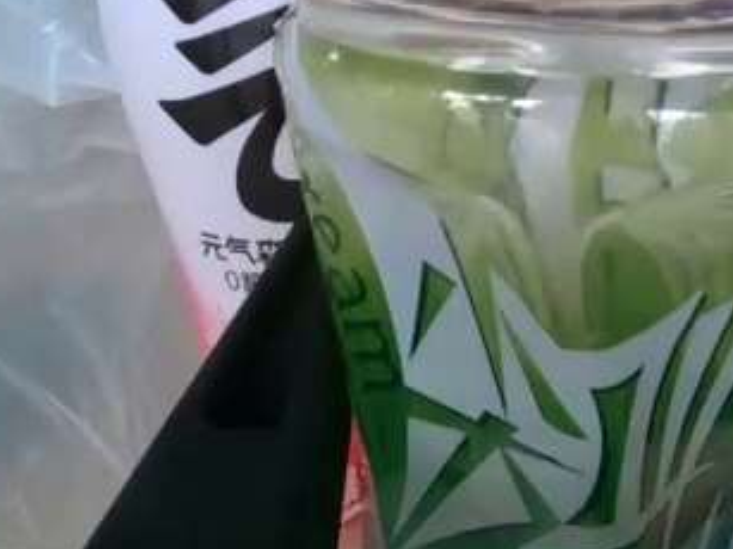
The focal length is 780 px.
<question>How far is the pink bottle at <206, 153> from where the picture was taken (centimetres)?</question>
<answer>Approximately 12.7 cm.</answer>
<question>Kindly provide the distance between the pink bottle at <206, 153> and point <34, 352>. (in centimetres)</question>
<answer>approx 13.7 cm</answer>
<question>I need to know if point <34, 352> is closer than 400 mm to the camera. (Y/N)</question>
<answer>Y</answer>
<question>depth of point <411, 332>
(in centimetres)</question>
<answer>Approximately 8.3 cm.</answer>
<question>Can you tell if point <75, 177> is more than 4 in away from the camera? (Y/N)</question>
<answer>Y</answer>
